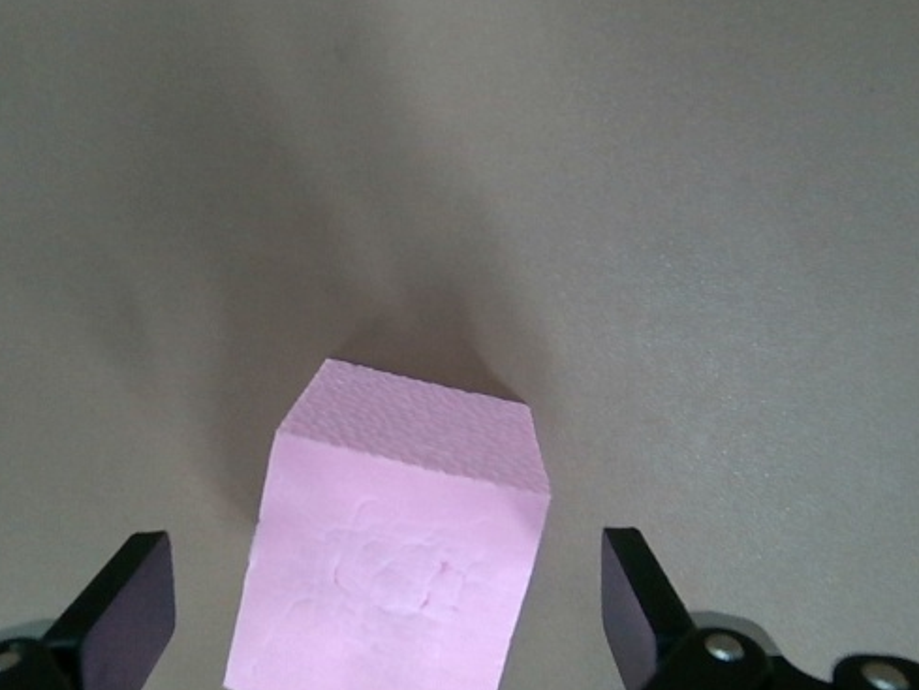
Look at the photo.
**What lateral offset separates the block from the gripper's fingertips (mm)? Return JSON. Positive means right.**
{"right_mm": 4}

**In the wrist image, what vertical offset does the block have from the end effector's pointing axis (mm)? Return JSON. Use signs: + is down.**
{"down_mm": -13}

